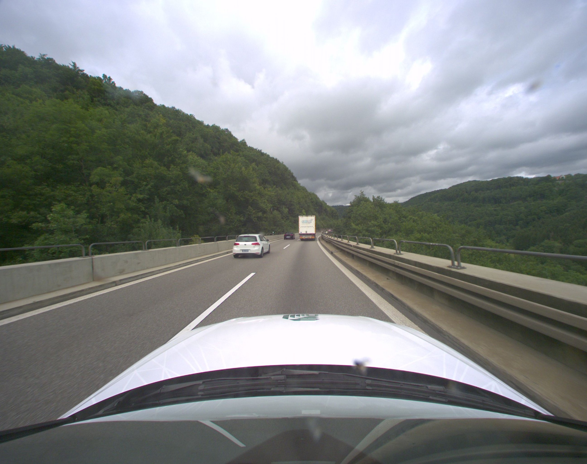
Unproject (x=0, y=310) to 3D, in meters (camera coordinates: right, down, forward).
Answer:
(-5.51, 1.45, 4.08)

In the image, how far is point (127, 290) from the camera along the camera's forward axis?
5.95 m

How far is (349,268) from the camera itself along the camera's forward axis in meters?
8.96

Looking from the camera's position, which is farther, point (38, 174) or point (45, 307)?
point (38, 174)

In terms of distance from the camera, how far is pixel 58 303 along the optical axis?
482cm

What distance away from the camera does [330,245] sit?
2142cm

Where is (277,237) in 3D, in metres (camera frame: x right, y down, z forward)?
(-3.89, 1.34, 43.32)

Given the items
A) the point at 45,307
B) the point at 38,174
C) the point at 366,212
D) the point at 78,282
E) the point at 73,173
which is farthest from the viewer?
the point at 366,212

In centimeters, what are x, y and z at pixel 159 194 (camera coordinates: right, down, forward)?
(-1710, -439, 2730)

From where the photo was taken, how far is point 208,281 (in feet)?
22.4

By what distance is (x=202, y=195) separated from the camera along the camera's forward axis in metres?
41.4

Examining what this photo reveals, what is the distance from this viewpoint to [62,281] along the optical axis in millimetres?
5657

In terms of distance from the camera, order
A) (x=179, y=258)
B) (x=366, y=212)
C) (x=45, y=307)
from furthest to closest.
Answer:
(x=366, y=212) → (x=179, y=258) → (x=45, y=307)

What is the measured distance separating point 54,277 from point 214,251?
387 inches

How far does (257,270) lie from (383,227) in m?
56.7

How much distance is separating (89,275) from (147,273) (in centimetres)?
160

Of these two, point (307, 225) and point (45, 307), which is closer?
point (45, 307)

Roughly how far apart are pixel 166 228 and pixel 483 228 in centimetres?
6886

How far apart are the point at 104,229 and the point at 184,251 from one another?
1580 centimetres

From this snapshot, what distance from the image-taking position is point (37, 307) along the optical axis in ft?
14.7

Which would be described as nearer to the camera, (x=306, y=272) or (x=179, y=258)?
(x=306, y=272)

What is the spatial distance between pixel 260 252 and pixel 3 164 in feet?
87.4

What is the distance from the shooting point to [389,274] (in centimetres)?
671
